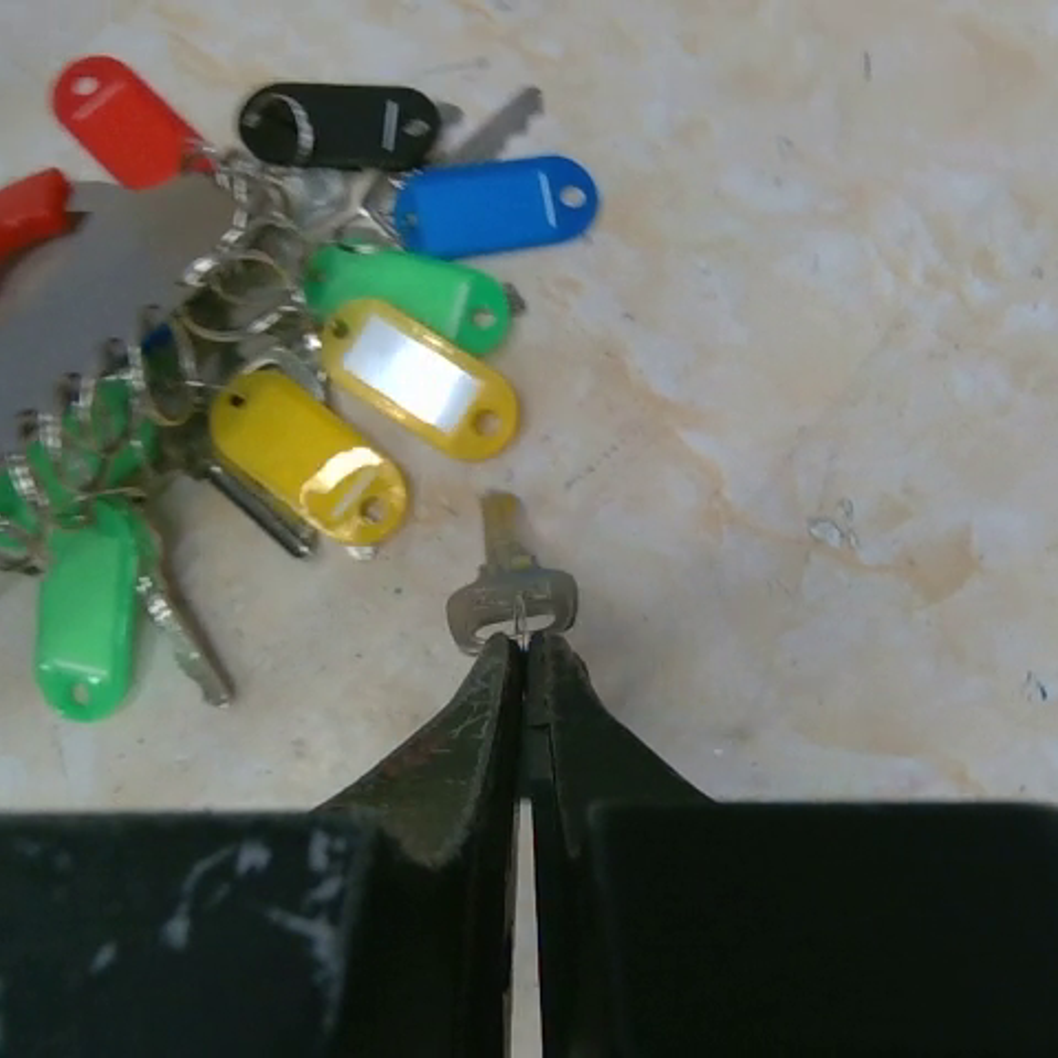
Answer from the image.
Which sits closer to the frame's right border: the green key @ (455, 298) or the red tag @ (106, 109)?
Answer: the green key
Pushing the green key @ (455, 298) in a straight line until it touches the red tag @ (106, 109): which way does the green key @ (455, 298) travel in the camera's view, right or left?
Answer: left
